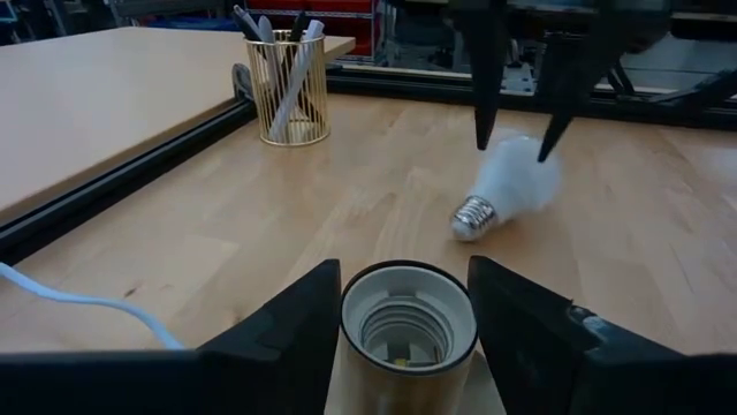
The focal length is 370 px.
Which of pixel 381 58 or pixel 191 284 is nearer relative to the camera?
pixel 191 284

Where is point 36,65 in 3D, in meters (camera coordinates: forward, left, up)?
(0.679, 0.615, 0.268)

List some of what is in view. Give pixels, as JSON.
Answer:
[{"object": "socket", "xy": [408, 321]}]

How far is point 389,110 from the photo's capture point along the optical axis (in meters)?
0.493

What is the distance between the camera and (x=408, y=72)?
0.575 m

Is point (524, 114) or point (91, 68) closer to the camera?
point (524, 114)

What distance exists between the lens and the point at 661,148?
0.393 metres

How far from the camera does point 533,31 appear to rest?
8.11 inches

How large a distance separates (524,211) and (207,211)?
24.6 centimetres

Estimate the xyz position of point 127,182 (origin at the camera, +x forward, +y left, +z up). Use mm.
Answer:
(309, 204, 24)

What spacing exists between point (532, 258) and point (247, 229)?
19.8 centimetres

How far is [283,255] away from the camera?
0.806 feet

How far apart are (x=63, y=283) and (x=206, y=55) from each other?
2.167 ft

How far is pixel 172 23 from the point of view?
2.947m

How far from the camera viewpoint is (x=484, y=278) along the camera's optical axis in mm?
93

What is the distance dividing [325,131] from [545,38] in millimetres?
260

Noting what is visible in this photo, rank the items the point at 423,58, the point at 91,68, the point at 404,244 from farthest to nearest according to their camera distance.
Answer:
the point at 423,58 → the point at 91,68 → the point at 404,244

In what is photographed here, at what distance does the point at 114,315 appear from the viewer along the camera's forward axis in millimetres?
203
